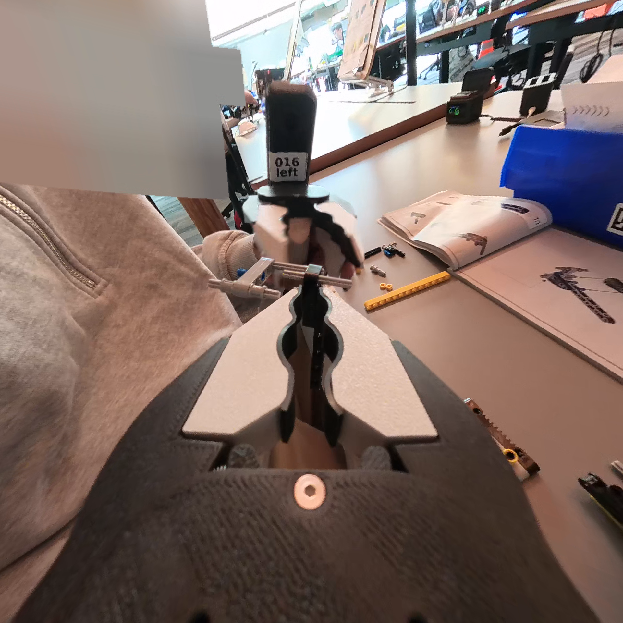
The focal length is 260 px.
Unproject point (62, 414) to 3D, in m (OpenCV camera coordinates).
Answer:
(-0.161, 0.067, 0.170)

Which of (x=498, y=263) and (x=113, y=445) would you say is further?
(x=498, y=263)

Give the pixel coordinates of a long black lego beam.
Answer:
(317,344)

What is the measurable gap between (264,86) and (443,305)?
2817 mm

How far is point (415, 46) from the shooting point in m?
1.270

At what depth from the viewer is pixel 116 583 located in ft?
0.130

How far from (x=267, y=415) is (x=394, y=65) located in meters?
5.246

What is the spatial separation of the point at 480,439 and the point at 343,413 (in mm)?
33

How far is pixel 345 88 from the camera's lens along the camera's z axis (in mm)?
3502

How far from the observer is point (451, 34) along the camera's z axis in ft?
6.932

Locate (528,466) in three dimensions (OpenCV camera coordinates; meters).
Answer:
(0.135, 0.096, 0.163)

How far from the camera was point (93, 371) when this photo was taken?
0.674 ft

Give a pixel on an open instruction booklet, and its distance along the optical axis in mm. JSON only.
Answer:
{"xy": [465, 225], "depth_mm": 327}

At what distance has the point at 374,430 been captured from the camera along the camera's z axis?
0.065m

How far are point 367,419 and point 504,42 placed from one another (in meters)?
3.671

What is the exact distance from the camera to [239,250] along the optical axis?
31.7 cm

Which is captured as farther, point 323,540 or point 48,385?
point 48,385

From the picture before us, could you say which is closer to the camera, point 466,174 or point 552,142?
point 552,142

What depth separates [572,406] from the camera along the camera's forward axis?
0.603ft

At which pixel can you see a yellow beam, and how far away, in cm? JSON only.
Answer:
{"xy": [408, 290], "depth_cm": 30.1}
